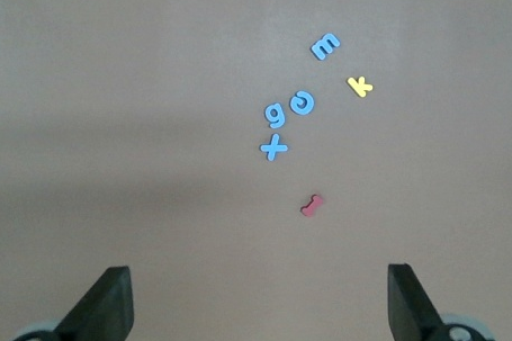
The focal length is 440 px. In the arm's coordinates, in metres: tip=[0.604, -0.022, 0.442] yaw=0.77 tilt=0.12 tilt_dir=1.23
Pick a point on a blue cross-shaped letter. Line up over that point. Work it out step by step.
Blue cross-shaped letter: pixel (272, 147)
Spot straight below the gripper: (244, 136)
Error right in the image: about 0.038 m
Error up in the image: about -0.018 m
Image right, in the arm's axes = (cos(yaw), sin(yaw)) = (cos(0.77), sin(0.77)) = (0.718, 0.696)
Image up, in the arm's axes = (-sin(yaw), cos(yaw)) = (-0.696, 0.718)
Move = error right * image right + error up * image up = 0.038 * (0.718, 0.696) + (-0.018) * (-0.696, 0.718) = (0.040, 0.014) m
Target = tip + move = (0.604, -0.022) + (0.040, 0.014) = (0.644, -0.008) m
Distance to move = sqrt(0.040^2 + 0.014^2) = 0.042 m
Already lined up (within 0.02 m)? 0.042 >= 0.02, so no
